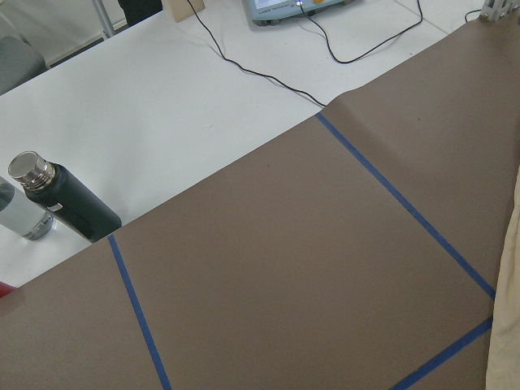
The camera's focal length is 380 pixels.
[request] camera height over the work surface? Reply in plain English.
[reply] The camera is at 50.0 cm.
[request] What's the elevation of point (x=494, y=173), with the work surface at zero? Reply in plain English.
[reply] Its height is 0.0 cm.
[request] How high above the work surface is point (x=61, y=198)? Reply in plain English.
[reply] It's 5.8 cm up.
